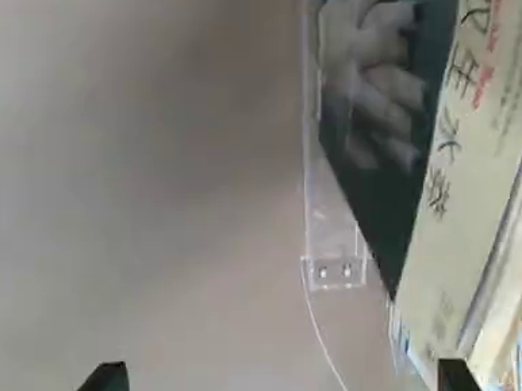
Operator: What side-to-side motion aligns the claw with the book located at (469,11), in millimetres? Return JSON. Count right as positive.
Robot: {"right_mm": 54}
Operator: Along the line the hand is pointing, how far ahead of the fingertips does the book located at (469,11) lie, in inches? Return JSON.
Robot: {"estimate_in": 0.4}
